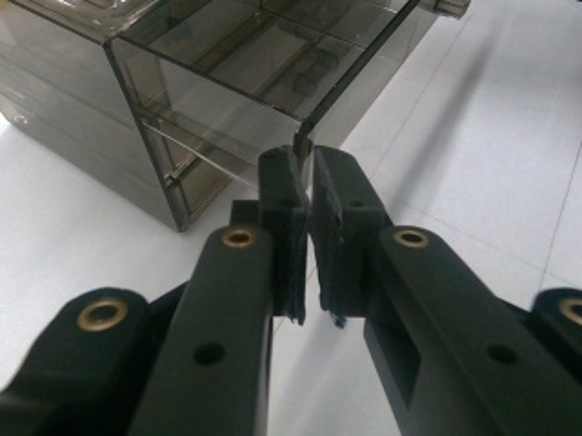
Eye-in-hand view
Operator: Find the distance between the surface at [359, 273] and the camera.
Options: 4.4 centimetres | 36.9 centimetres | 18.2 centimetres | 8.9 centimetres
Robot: 8.9 centimetres
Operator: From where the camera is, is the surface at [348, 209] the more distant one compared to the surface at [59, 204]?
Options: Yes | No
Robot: No
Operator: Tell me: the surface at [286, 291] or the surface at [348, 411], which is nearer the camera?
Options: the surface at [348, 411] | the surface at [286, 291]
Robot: the surface at [286, 291]
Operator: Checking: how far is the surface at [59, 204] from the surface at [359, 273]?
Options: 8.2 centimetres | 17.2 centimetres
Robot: 17.2 centimetres
